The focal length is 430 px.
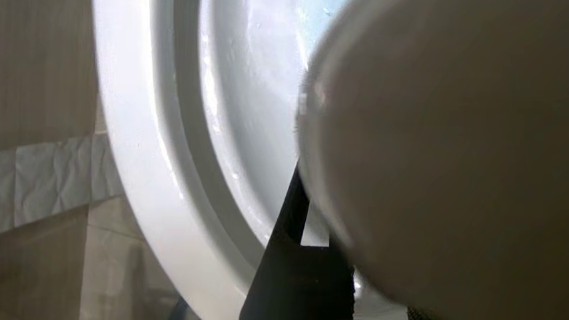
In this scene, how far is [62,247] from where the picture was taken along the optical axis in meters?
0.87

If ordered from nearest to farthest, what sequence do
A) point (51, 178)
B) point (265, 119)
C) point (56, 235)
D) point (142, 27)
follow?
point (142, 27) < point (265, 119) < point (51, 178) < point (56, 235)

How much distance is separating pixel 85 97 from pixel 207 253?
58.2 centimetres

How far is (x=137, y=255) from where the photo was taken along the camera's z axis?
2.974 feet

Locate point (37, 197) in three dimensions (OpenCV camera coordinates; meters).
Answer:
(-0.322, 0.047, 0.604)

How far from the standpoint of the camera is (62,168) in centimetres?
63.4

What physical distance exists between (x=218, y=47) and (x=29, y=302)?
715mm

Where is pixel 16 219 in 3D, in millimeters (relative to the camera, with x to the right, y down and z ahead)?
(-335, 74, 582)

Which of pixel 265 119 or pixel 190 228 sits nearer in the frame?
pixel 190 228

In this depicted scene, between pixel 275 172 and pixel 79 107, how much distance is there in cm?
53.4

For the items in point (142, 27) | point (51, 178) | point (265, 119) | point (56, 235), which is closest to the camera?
point (142, 27)

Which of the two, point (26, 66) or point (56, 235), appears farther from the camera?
point (56, 235)

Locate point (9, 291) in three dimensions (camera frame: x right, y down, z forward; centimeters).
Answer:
(-45.5, 21.7, 77.8)

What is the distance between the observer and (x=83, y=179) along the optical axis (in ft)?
2.21

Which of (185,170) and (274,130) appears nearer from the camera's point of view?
(185,170)

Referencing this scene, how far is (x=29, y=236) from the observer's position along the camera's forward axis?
0.79 metres

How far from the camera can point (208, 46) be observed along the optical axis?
1.097 feet

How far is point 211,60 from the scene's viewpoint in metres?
0.34

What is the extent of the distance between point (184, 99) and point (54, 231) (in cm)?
65.4

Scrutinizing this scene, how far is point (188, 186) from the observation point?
0.974 feet

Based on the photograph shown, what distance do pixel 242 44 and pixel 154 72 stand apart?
0.10 m

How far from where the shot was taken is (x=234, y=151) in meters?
0.34

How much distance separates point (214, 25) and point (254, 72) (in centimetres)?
5.2
